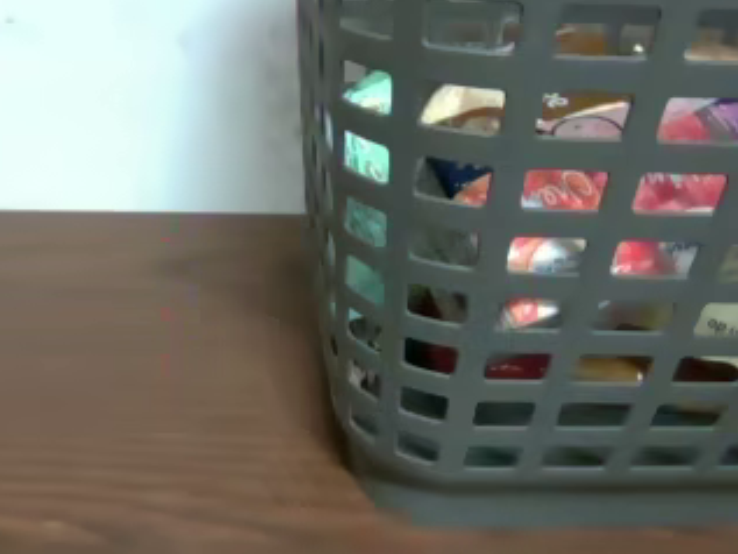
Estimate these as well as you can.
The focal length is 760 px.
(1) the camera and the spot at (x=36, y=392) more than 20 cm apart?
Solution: Yes.
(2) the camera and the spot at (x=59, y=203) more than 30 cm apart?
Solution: Yes.
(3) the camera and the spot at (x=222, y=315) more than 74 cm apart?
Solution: No.
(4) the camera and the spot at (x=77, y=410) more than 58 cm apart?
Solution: No.
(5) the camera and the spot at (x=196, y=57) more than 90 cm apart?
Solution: No.
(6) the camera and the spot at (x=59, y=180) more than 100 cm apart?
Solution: No.
